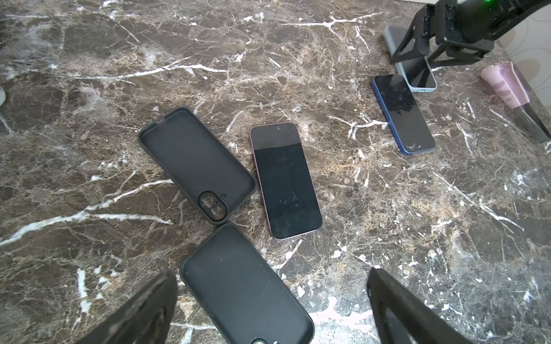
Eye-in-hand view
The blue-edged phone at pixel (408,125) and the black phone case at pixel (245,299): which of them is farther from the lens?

the blue-edged phone

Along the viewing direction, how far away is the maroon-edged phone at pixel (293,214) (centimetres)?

24.5 centimetres

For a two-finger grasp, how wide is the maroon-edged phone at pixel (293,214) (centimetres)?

6.9 centimetres

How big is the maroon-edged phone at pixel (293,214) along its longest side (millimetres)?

146 millimetres

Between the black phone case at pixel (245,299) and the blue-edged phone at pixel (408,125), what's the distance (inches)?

13.9 inches

